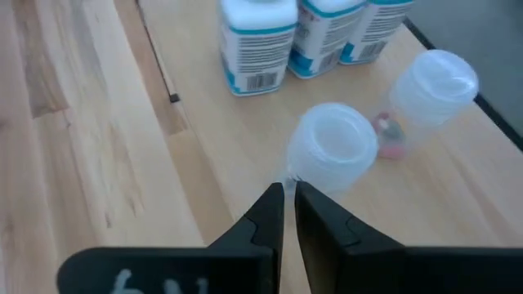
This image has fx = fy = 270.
If this photo were cropped to just its left half, would most of the small bottle at (x=433, y=91) survive the crop?
(A) yes (B) no
=> B
Asked to hand over the right-hand one of the two as seen in the picture, which would you give, the white bottle at (x=258, y=20) or the small bottle at (x=433, y=91)?
(A) the white bottle (B) the small bottle
=> B
Which of the small bottle at (x=433, y=91) or the white bottle at (x=258, y=20) has the larger y coordinate if y increases downward in the image?
(A) the small bottle (B) the white bottle
=> A
